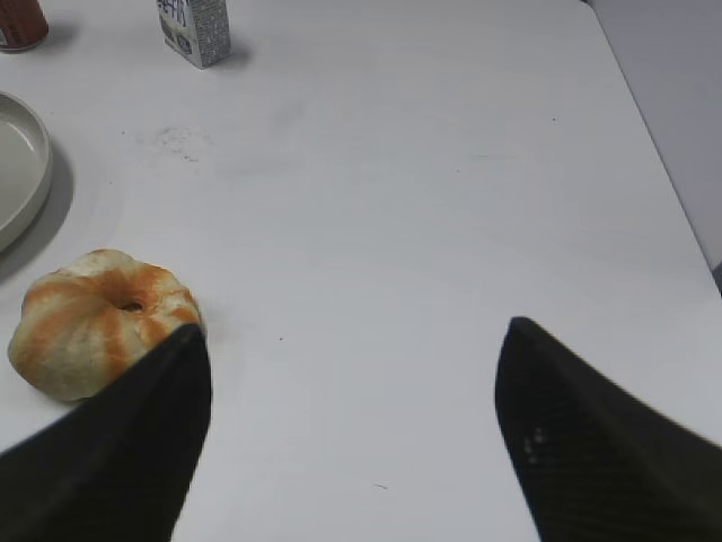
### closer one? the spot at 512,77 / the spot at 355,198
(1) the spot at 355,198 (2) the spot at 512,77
(1) the spot at 355,198

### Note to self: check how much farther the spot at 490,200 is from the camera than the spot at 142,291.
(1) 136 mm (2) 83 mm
(2) 83 mm

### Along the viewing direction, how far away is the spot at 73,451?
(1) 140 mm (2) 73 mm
(2) 73 mm

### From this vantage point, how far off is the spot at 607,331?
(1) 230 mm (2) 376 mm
(2) 376 mm

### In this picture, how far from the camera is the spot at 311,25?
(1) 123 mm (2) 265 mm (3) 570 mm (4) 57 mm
(3) 570 mm

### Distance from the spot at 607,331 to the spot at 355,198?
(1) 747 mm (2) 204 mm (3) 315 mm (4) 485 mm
(2) 204 mm

